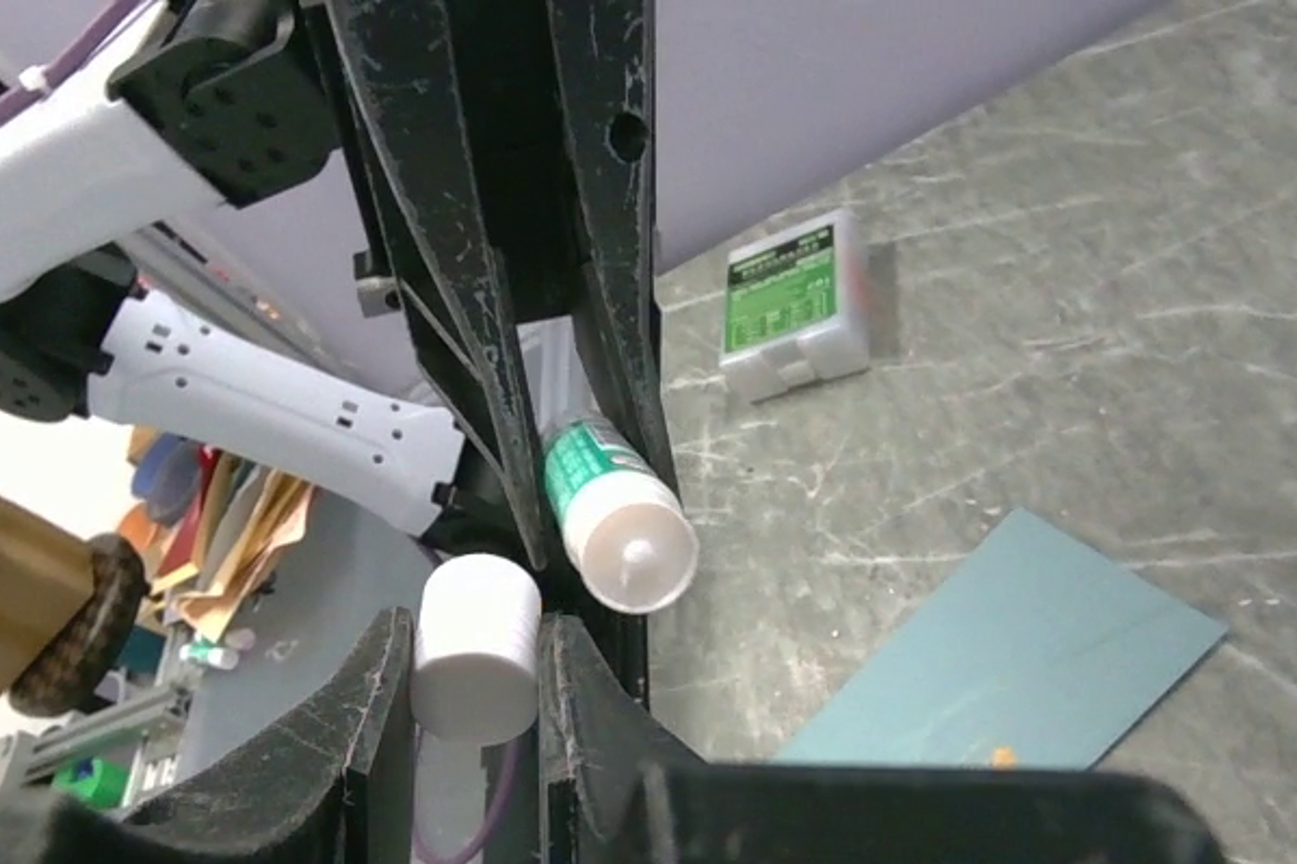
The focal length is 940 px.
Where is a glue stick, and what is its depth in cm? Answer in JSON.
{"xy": [629, 535], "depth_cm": 13.8}
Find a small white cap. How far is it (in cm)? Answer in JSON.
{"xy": [481, 600], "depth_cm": 13.8}
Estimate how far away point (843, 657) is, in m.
0.497
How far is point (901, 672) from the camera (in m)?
0.471
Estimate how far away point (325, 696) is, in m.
0.106
